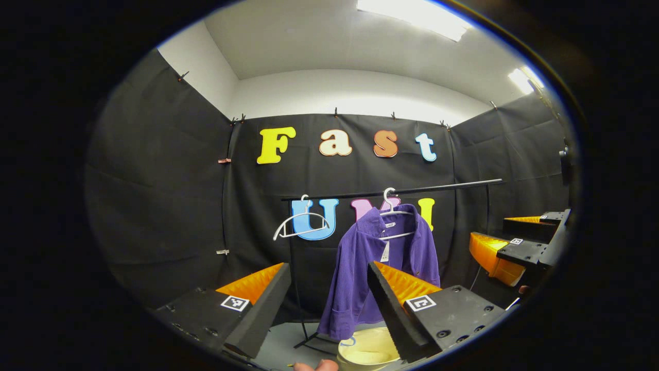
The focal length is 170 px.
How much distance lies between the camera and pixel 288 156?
1.111 metres

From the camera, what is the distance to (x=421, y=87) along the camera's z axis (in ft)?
5.388

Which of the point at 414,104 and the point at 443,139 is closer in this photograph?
the point at 443,139

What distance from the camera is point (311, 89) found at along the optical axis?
1589 mm

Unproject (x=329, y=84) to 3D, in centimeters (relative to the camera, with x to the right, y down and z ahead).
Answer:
(0.1, -143.7, 160.9)

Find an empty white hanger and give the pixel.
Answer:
[302,224]

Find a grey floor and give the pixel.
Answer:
(288, 345)

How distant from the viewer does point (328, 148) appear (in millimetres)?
1143

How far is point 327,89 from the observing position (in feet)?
5.218

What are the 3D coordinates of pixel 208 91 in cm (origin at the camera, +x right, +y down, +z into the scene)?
(-126.3, -116.6, 106.6)

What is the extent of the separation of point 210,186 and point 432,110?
98.12 inches

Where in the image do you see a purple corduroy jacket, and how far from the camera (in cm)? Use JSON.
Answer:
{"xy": [383, 257], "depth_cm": 54.0}

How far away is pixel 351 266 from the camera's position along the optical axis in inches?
18.73

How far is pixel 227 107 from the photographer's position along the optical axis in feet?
4.863

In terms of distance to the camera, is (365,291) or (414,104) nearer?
(365,291)

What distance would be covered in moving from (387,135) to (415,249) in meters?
1.002

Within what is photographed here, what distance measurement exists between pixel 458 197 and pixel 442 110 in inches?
57.67

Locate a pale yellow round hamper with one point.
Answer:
(368, 350)

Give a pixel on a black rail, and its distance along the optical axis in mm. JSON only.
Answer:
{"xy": [412, 190], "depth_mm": 514}

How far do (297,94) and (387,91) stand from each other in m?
1.088

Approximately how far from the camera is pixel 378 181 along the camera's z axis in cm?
112.5

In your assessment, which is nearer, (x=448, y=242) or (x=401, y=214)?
(x=401, y=214)
